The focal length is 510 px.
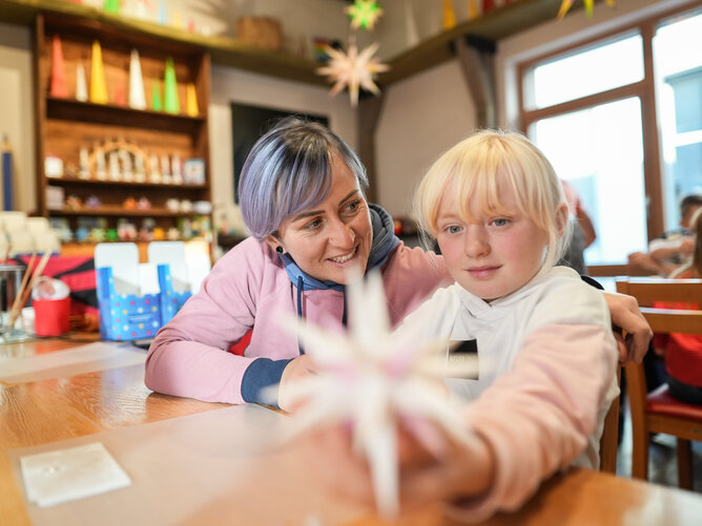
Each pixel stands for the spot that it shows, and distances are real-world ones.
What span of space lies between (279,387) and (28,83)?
436cm

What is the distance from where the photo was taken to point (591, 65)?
4.42 metres

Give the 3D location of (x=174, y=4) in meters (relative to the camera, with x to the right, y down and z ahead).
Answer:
(-1.66, -2.44, 4.75)

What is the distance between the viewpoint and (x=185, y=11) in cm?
480

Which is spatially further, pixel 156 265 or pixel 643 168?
pixel 643 168

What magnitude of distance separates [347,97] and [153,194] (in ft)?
8.65

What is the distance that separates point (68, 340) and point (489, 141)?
1.46 m

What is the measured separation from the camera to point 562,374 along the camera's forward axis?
0.48m

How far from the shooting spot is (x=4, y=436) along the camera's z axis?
25.8 inches

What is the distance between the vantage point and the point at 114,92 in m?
4.33

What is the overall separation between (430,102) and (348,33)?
1.49 metres

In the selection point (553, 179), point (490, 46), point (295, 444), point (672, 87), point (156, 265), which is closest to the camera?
point (295, 444)

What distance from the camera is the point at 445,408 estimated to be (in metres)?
0.29

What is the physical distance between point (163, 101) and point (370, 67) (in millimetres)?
1979

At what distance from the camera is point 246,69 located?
5044 millimetres

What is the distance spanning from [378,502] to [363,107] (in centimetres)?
605

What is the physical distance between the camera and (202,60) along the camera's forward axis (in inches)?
177

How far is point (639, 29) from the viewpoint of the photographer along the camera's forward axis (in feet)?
13.4

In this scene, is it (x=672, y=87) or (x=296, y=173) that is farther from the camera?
(x=672, y=87)

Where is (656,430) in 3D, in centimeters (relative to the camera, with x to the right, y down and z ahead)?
(98, 54, 167)

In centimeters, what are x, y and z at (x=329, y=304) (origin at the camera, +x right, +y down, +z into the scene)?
(-5, 9, 109)

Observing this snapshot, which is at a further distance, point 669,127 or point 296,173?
point 669,127

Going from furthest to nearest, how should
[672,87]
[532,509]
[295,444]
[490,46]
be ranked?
[490,46]
[672,87]
[532,509]
[295,444]
